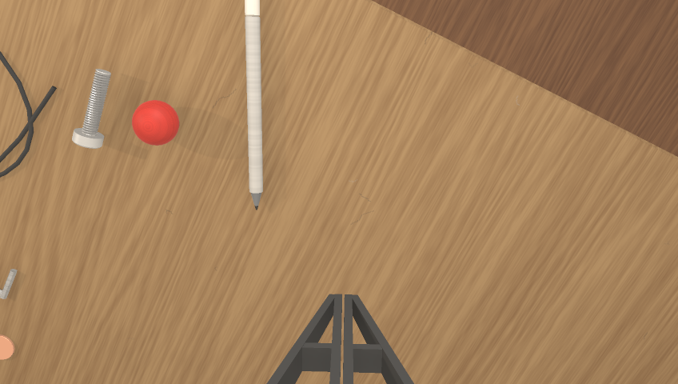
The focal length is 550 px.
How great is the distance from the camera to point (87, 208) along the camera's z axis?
1.301 ft

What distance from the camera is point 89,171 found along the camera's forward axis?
1.275 feet

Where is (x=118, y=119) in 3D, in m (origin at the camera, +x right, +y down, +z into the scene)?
(-0.150, -0.049, 0.378)

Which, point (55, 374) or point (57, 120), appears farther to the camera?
point (55, 374)

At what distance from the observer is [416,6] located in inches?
41.25

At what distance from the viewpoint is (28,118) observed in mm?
376

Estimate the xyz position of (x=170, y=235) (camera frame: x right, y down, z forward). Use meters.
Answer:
(-0.122, 0.032, 0.400)

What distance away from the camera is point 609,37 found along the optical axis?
1.053 metres

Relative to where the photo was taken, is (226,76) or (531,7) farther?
(531,7)

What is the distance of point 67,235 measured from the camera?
1.321 feet

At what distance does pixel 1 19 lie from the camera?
14.22 inches

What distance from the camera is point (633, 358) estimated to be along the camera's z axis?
41.8cm

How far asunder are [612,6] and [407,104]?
0.865m

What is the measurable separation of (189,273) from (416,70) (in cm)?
21.8

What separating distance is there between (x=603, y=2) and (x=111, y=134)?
977 mm

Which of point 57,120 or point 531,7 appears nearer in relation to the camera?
point 57,120

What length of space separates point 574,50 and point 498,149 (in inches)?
31.68
